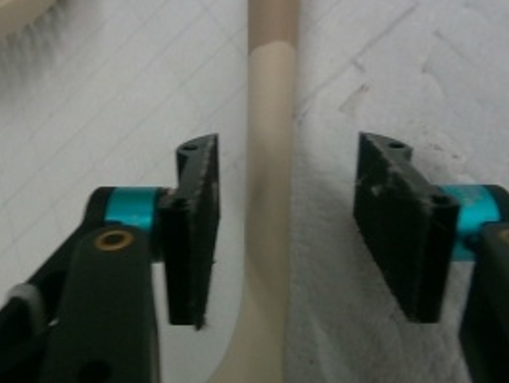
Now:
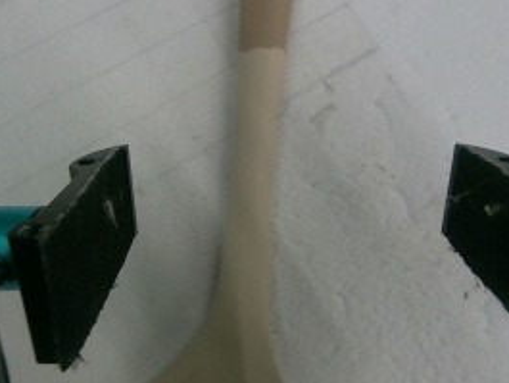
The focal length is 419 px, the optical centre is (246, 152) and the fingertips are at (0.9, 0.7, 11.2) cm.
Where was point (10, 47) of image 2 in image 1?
[95, 109]
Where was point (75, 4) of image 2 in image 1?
[135, 61]
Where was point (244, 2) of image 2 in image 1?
[250, 8]
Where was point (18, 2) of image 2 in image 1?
[100, 74]
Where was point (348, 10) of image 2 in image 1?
out of view
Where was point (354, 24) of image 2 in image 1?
out of view
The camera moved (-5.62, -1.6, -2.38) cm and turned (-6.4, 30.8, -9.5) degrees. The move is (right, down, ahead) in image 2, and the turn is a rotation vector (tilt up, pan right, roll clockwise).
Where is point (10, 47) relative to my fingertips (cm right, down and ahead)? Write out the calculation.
Same point in image 1: (95, 109)
Lens distortion: small
With the camera's turn undone = (95, 109) rotated by (6.4, -30.8, 9.5) degrees = (-252, -36)
Disparity in x = -252 − 10 = -262 px
Pixels from centre = -252 − 246 = -498 px
Depth = (focal length × move right − pixels from centre × move ahead) / disparity = (419 × (-5.62) − (-498) × (-2.38)) / (-262) = (-2354.78 − 1185.24) / (-262) = -3540.02 / (-262) = 13.5 cm
Right of the camera = (x − centre x) × depth / focal length = (10 − 246) × 13.5 / 419 = -7.6 cm
Down from the camera = (y − centre y) × depth / focal length = (47 − 152) × 13.5 / 419 = -3.4 cm
Offset = (right, down, depth) − fingertips = (-7.6, -3.4, 13.5) − (0.9, 0.7, 11.2) = (-8.5, -4.1, 2.3) cm
If I closed now, would that point be between the fingertips? no
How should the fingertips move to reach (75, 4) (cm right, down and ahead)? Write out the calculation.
Same point in image 1: (135, 61)
Lens distortion: small
With the camera's turn undone = (135, 61) rotated by (6.4, -30.8, 9.5) degrees = (-161, -84)
Disparity in x = -161 − 75 = -236 px
Pixels from centre = -161 − 246 = -407 px
Depth = (focal length × move right − pixels from centre × move ahead) / disparity = (419 × (-5.62) − (-407) × (-2.38)) / (-236) = (-2354.78 − 968.66) / (-236) = -3323.44 / (-236) = 14.1 cm
Right of the camera = (x − centre x) × depth / focal length = (75 − 246) × 14.1 / 419 = -5.8 cm
Down from the camera = (y − centre y) × depth / focal length = (4 − 152) × 14.1 / 419 = -5.0 cm
Offset = (right, down, depth) − fingertips = (-5.8, -5.0, 14.1) − (0.9, 0.7, 11.2) = (-6.7, -5.7, 2.9) cm
If I closed now, would that point be between the fingertips? no
